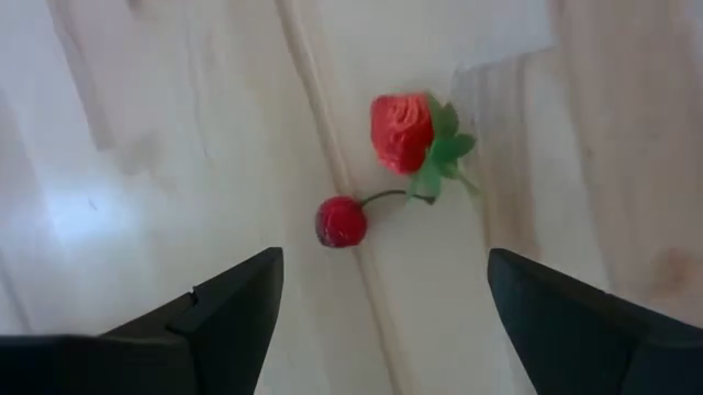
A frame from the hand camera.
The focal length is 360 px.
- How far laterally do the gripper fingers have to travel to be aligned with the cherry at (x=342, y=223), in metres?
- 0.015 m left.
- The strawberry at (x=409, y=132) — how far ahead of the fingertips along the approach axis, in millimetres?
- Something like 28 mm.
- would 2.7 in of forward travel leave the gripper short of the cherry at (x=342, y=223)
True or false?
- False.
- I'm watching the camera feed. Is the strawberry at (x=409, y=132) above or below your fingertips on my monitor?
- In the picture, the strawberry at (x=409, y=132) is above the fingertips.
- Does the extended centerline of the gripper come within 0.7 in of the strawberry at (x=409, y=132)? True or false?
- False.
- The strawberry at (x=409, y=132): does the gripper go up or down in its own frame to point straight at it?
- Move up.
